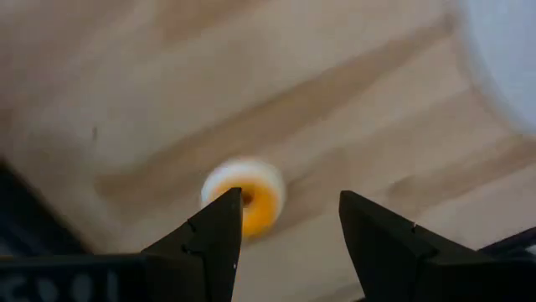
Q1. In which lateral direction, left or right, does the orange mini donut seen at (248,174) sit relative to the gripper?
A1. Left

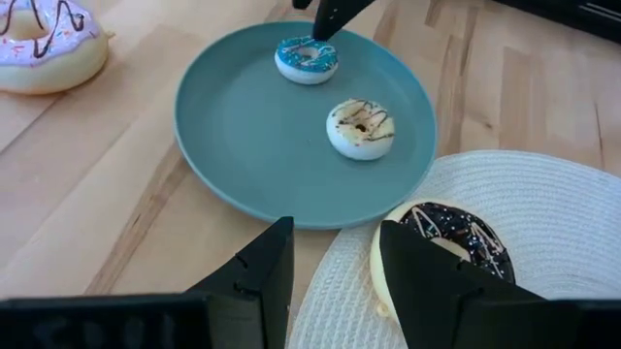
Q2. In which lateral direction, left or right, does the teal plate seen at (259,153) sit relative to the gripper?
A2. Left

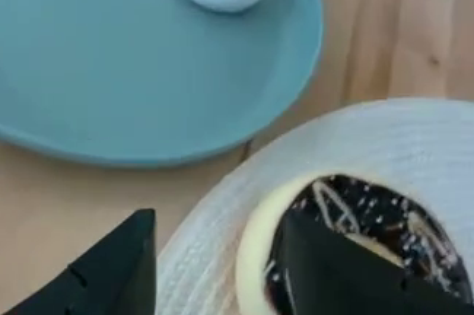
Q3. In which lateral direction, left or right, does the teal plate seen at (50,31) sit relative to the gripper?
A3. Left

